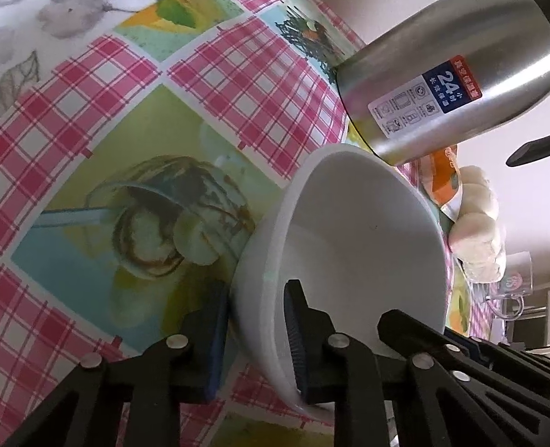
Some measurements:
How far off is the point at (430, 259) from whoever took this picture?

134 millimetres

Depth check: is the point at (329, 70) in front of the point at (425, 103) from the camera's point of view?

no

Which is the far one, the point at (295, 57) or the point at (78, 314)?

the point at (295, 57)

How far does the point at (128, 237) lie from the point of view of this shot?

109 millimetres

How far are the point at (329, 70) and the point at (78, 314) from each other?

267 millimetres

